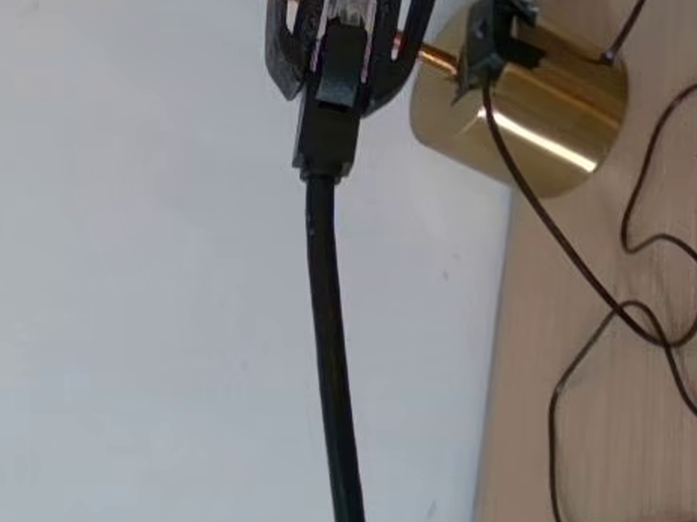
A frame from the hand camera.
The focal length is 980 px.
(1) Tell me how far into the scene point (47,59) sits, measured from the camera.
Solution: 61.0 cm
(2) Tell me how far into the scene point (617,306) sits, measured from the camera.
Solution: 61.8 cm
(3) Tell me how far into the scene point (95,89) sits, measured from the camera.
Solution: 62.0 cm
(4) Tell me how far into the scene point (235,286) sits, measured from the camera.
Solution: 62.7 cm
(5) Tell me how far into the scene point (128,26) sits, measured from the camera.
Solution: 64.8 cm
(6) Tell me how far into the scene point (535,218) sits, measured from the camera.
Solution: 73.1 cm
